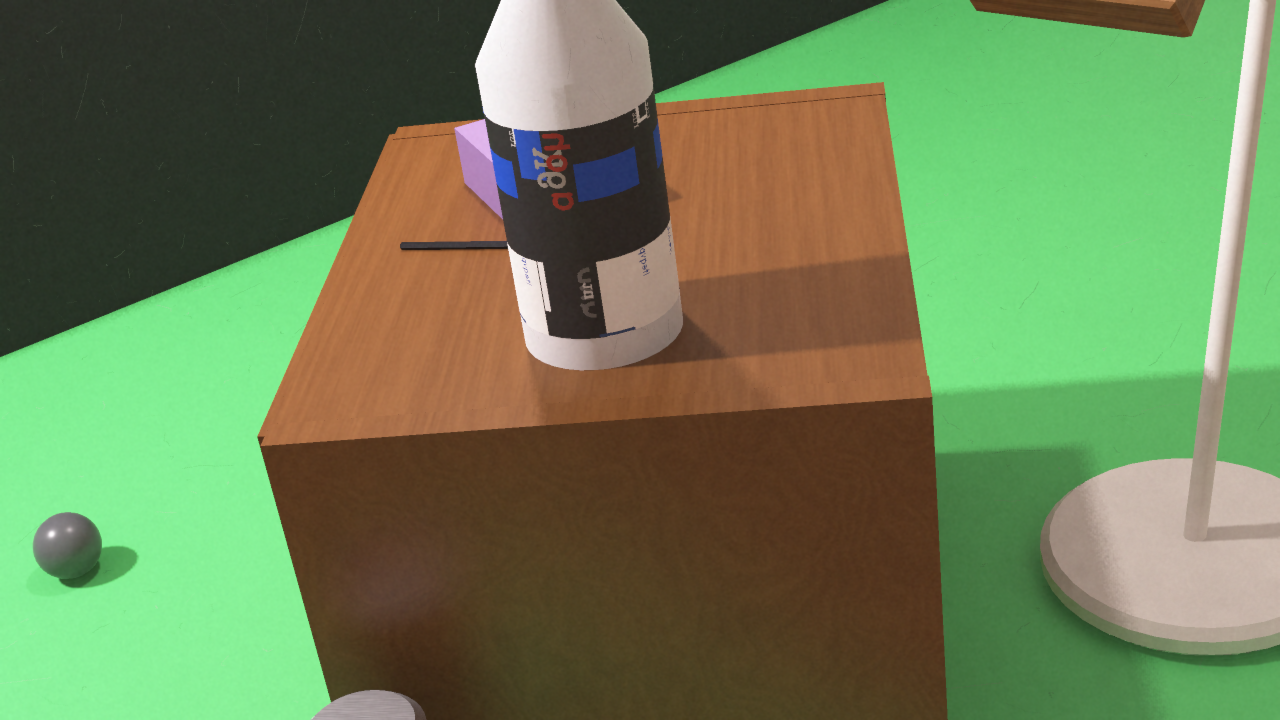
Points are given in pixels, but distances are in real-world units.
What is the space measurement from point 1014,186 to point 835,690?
0.694 meters

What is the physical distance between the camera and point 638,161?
0.698 metres

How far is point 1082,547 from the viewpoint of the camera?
950 mm

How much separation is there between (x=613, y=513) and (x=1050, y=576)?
1.053ft

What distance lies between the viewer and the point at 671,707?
0.772m

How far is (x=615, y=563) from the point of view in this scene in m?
0.734

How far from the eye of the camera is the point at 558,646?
0.758m

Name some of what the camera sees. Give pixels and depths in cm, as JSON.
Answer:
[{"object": "ball", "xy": [67, 545], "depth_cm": 104.9}]

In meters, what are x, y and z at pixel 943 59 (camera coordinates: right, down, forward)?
(0.272, -0.270, 1.602)

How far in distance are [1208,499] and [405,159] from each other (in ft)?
1.504

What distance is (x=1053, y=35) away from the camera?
161.8 centimetres

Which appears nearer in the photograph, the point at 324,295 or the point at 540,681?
the point at 540,681

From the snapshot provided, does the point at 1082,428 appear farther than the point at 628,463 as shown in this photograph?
Yes

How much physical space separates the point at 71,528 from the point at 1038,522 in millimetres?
562

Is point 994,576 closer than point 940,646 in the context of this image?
No

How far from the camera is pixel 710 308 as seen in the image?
0.766 meters

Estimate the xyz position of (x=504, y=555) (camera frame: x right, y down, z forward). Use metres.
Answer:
(-0.056, 0.081, 0.735)

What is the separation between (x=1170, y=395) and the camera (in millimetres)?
1096
